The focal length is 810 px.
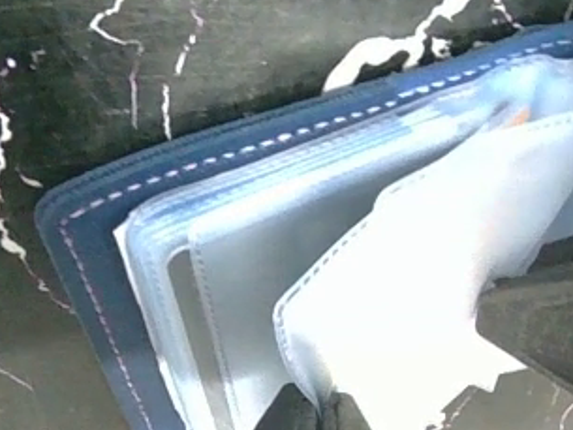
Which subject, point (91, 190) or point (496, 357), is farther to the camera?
point (496, 357)

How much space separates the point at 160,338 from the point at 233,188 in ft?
0.10

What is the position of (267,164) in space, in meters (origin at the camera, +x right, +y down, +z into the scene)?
(-0.003, -0.007, 0.123)

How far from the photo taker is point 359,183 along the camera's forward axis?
0.13 m

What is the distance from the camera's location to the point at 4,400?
14.9cm

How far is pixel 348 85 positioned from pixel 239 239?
0.03 m

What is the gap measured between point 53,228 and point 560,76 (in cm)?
8.4

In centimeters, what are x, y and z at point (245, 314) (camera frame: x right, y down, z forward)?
(-0.7, 1.7, 13.9)

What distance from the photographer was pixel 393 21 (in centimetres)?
12.5

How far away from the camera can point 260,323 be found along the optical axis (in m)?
0.14

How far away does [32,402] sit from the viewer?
0.15 metres

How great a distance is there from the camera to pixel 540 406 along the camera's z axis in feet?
0.83

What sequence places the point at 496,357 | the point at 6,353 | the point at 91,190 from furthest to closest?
the point at 496,357, the point at 6,353, the point at 91,190

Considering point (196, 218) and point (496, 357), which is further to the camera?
point (496, 357)

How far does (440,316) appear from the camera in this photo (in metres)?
0.17

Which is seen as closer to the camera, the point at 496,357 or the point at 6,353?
the point at 6,353

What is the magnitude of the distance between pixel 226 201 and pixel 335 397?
4.0 cm

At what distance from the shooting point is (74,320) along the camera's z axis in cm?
14.2

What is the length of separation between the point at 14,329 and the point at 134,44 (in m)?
0.06

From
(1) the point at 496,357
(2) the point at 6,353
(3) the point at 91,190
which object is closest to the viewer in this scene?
(3) the point at 91,190

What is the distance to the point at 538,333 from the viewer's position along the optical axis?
0.525 feet

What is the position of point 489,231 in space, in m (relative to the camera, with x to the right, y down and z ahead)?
(0.038, 0.003, 0.153)

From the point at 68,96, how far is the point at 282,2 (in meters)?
0.03
